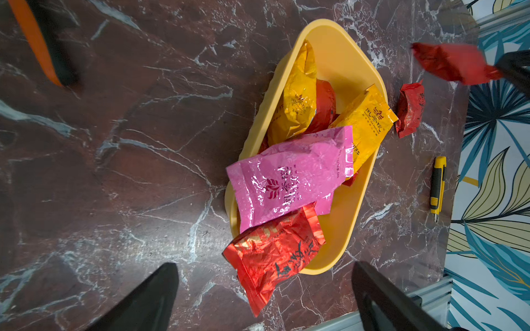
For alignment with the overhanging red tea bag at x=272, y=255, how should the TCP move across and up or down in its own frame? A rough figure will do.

You'd move 1 cm right and 4 cm down.

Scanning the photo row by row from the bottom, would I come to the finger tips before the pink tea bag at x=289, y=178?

Yes.

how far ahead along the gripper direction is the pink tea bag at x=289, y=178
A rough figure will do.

7 cm forward.

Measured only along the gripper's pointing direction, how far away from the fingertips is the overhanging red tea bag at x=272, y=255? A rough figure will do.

It's 4 cm.

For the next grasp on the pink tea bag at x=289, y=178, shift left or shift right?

I'd say right.

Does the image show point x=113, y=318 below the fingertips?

Yes.

